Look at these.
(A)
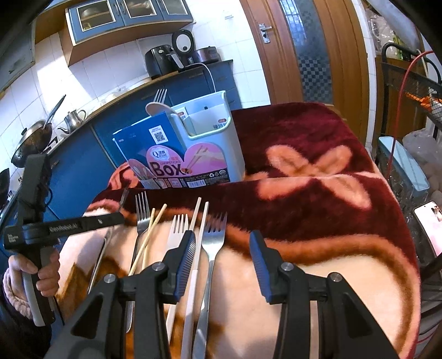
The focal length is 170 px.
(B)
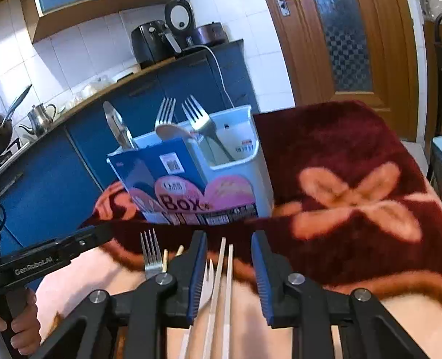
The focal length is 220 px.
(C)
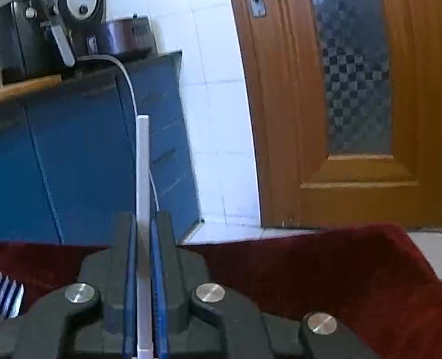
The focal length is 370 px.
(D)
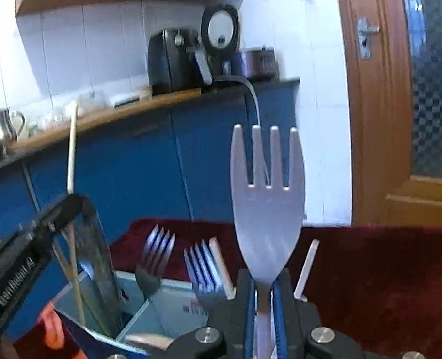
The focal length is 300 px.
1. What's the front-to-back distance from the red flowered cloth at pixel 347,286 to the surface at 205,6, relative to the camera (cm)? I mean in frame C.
Approx. 96.0 cm
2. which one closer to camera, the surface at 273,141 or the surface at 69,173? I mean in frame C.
The surface at 69,173
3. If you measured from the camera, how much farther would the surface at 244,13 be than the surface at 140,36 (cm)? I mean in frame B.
Approx. 16.1 cm
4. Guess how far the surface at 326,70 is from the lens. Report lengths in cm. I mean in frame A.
Approx. 82.7 cm
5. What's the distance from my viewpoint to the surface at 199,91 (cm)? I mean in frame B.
Approx. 111.5 cm
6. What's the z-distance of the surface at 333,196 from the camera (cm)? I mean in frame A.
Approx. 15.9 cm
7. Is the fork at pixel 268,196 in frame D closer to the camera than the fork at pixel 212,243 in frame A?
Yes
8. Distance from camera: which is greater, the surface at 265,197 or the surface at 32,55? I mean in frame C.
The surface at 265,197
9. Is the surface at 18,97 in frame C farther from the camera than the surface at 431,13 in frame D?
No
